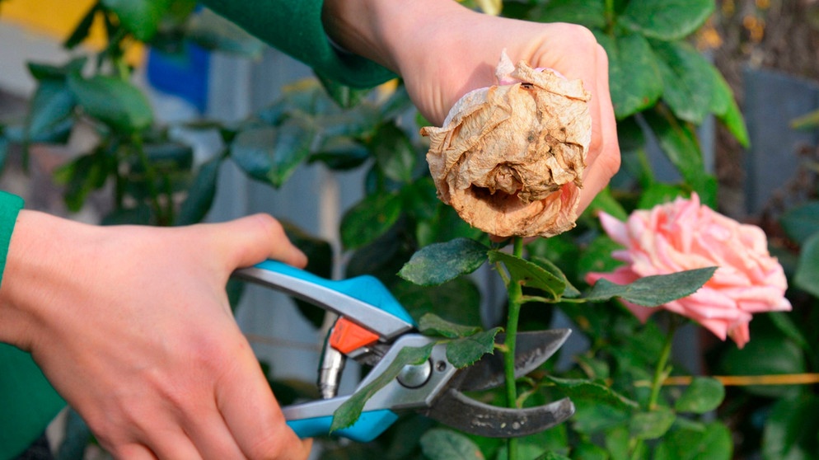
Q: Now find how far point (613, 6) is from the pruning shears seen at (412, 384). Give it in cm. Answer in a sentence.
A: The vector from the pruning shears seen at (412, 384) to point (613, 6) has a length of 24.7cm.
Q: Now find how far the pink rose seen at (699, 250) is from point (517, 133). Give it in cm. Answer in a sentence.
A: The vector from point (517, 133) to the pink rose seen at (699, 250) has a length of 18.1cm.
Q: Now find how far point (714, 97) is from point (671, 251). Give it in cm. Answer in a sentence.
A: The vector from point (671, 251) to point (714, 97) has a length of 12.3cm.
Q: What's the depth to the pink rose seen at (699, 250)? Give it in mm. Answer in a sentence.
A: Measured from the camera, the pink rose seen at (699, 250) is 541mm away.
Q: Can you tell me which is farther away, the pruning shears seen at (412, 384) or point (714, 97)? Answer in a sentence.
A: Comparing the pruning shears seen at (412, 384) with point (714, 97), the object at greater depth is point (714, 97).
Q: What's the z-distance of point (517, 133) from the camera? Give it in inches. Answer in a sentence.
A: From where the picture was taken, point (517, 133) is about 15.6in away.
